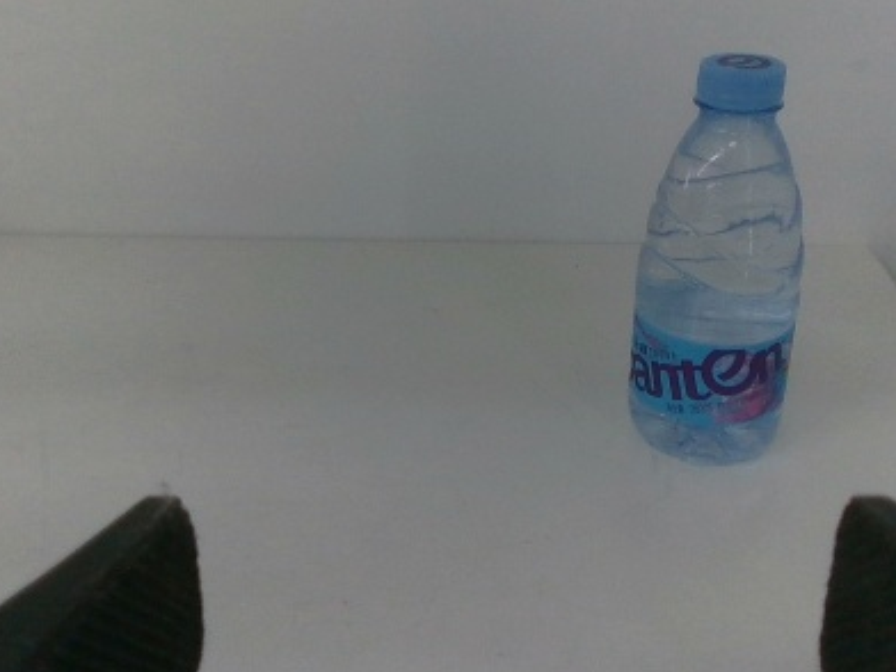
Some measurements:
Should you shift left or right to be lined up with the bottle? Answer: right
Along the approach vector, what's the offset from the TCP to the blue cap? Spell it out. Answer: twenty-eight centimetres
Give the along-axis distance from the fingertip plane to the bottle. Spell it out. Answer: twenty-eight centimetres
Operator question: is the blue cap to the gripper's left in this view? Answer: no
